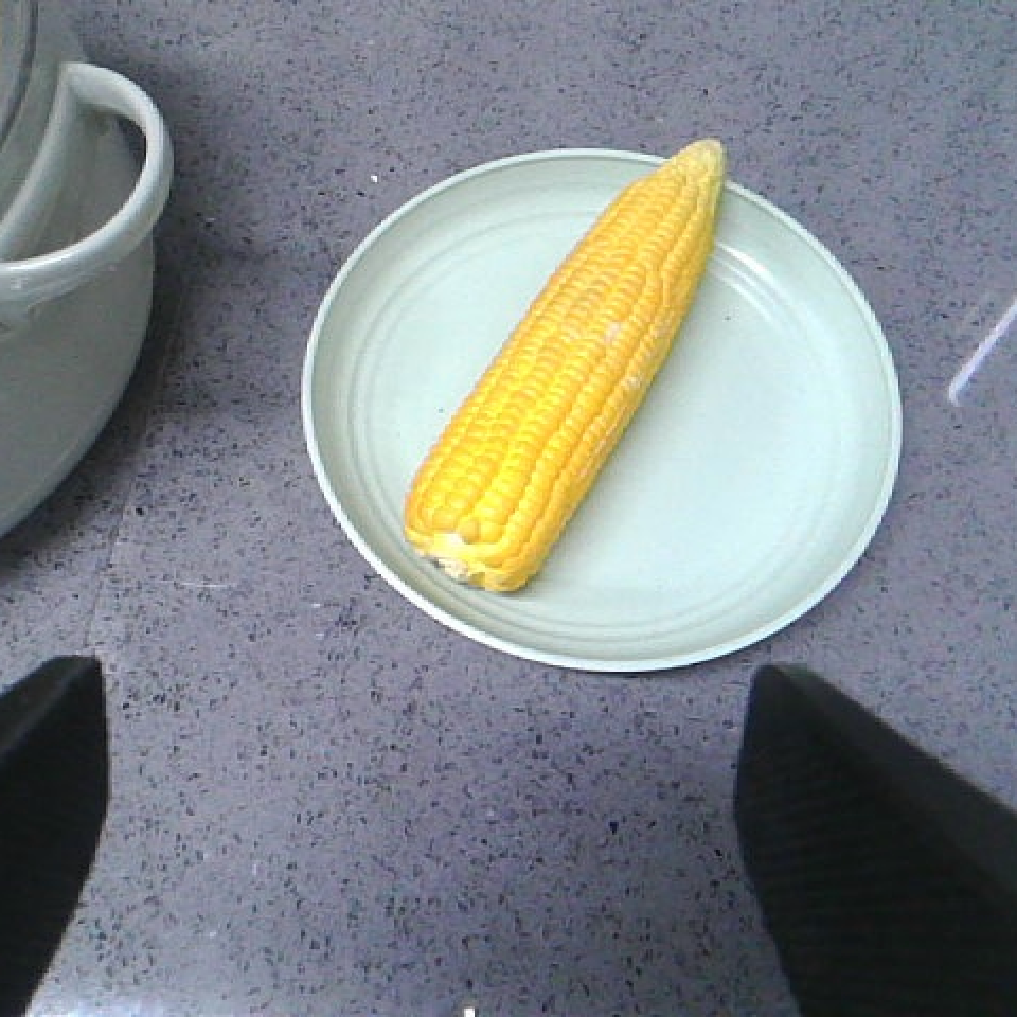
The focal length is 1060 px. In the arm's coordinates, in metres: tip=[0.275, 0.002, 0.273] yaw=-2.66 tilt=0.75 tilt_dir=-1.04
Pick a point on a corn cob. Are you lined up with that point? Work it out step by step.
Corn cob: pixel (498, 488)
Where the gripper would land, going straight down: (451, 838)
Offset right in the picture ≈ 0.014 m
Offset up in the picture ≈ 0.094 m
Picture right, in the arm's axes = (cos(yaw), sin(yaw)) = (cos(-2.66), sin(-2.66)) = (-0.886, -0.463)
Picture up, in the arm's axes = (-sin(yaw), cos(yaw)) = (0.463, -0.886)
Move = offset right × picture right + offset up × picture up = 0.014 × (-0.886, -0.463) + 0.094 × (0.463, -0.886) = (0.031, -0.090) m
New position = tip + move = (0.275, 0.002) + (0.031, -0.090) = (0.306, -0.088) m
Length of the move = √(0.031² + (-0.090)²) = 0.095 m
Lined up (within 0.02 m)? 0.095 ≥ 0.02, so no
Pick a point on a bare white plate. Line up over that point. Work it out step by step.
Bare white plate: pixel (738, 498)
Where the gripper would land, going straight down: (451, 838)
Offset right in the picture ≈ 0.095 m
Offset up in the picture ≈ 0.107 m
Picture right, in the arm's axes = (cos(yaw), sin(yaw)) = (cos(-2.66), sin(-2.66)) = (-0.886, -0.463)
Picture up, in the arm's axes = (-sin(yaw), cos(yaw)) = (0.463, -0.886)
Move = offset right × picture right + offset up × picture up = 0.095 × (-0.886, -0.463) + 0.107 × (0.463, -0.886) = (-0.035, -0.139) m
New position = tip + move = (0.275, 0.002) + (-0.035, -0.139) = (0.240, -0.137) m
Length of the move = √((-0.035)² + (-0.139)²) = 0.143 m
Lined up to begin with (within 0.02 m)? 0.143 ≥ 0.02, so no
